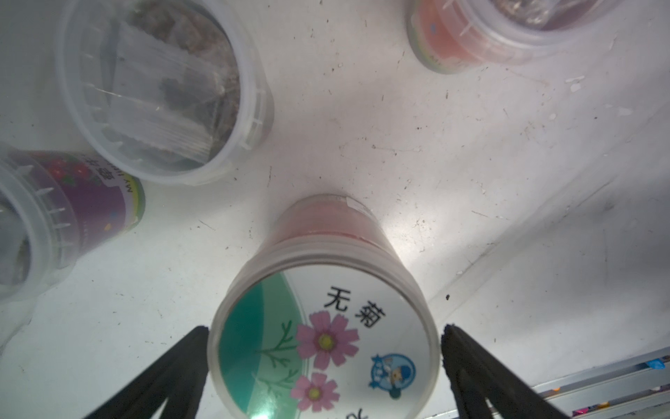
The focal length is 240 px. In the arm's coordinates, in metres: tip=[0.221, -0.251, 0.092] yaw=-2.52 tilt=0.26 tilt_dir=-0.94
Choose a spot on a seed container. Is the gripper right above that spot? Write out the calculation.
Seed container: at (326, 326)
Spot straight below the gripper: (329, 339)
Error right in the picture: about -0.002 m
Error up in the picture: about 0.015 m
Picture right, in the arm's axes = (cos(yaw), sin(yaw)) = (cos(-2.52), sin(-2.52)) = (-0.813, -0.582)
Picture up, in the arm's axes = (-sin(yaw), cos(yaw)) = (0.582, -0.813)
Move = error right * picture right + error up * picture up = -0.002 * (-0.813, -0.582) + 0.015 * (0.582, -0.813) = (0.010, -0.011) m
Goal = tip + move = (0.221, -0.251) + (0.010, -0.011) = (0.231, -0.262) m
Length of the move = sqrt(0.010^2 + (-0.011)^2) = 0.015 m
Lined up (within 0.02 m)? 0.015 < 0.02, so yes
